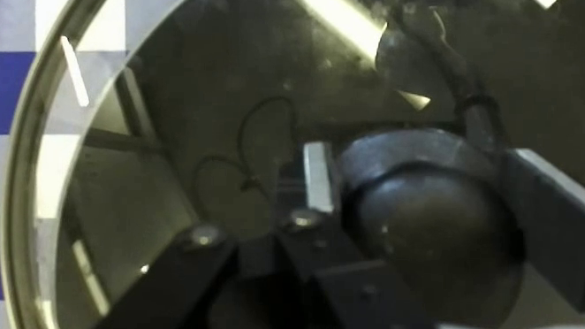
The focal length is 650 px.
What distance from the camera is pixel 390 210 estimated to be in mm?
151

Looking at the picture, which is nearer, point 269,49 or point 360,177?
point 360,177

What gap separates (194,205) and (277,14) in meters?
0.07

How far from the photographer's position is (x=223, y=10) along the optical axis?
0.691ft

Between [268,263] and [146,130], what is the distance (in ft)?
0.35

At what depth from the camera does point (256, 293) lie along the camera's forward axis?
11.8 centimetres

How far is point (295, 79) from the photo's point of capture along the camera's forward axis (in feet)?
0.69

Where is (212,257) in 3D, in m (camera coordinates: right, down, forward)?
(-0.014, 0.016, 0.114)

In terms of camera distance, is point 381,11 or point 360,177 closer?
point 360,177

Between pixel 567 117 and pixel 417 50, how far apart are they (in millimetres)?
52

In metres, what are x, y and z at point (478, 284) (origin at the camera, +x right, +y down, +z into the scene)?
(0.042, 0.027, 0.148)

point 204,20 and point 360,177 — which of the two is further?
point 204,20

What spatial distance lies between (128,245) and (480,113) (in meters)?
0.12

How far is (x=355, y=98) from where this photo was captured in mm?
209

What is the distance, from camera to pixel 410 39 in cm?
20.7

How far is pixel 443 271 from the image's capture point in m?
0.15

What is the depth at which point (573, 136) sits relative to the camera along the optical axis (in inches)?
8.07

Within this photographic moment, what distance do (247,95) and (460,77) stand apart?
0.227 ft

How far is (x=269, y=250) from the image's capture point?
12.6cm

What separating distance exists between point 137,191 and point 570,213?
0.14 meters

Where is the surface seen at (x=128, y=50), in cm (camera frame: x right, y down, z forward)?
(-5.4, -3.8, 21.2)
